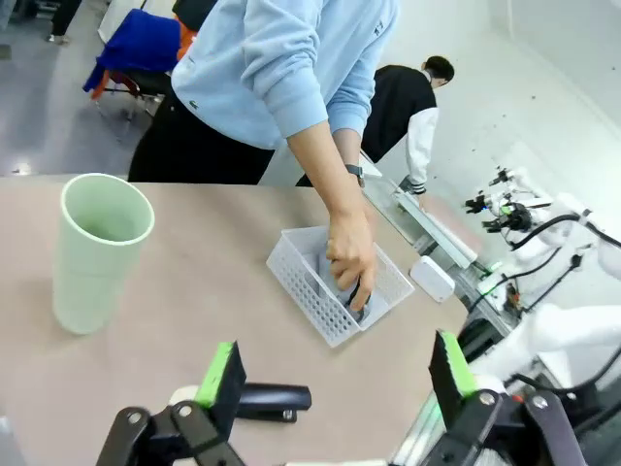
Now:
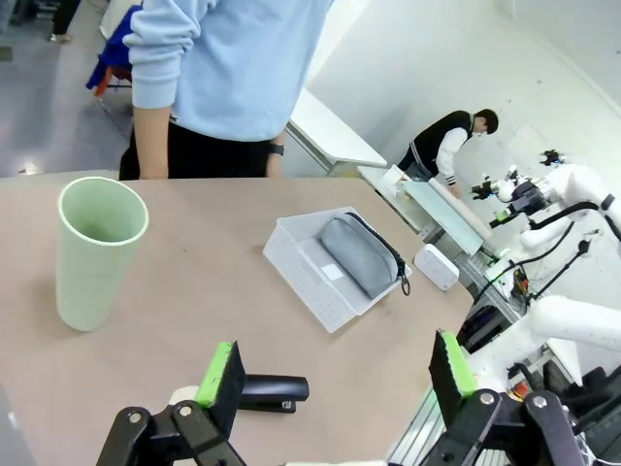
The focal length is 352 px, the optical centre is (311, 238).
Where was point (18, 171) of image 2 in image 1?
[12, 171]
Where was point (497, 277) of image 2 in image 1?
[489, 290]
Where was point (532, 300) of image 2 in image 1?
[523, 314]
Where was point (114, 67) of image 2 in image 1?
[112, 71]
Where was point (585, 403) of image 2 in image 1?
[577, 415]
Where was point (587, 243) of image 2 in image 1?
[579, 257]
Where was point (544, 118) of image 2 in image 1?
[539, 134]
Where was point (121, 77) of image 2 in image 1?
[118, 81]
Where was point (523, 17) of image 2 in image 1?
[520, 33]
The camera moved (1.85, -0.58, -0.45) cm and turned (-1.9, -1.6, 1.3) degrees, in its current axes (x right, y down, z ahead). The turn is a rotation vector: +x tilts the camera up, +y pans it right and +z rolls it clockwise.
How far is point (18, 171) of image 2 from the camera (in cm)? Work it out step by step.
Match in image 1: (12, 171)
Lens distortion: too large to triangulate
Depth by eye ≈ 131.0 cm
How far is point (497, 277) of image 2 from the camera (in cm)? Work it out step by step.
Match in image 1: (489, 290)
Lens distortion: too large to triangulate
Depth by eye ≈ 174.6 cm
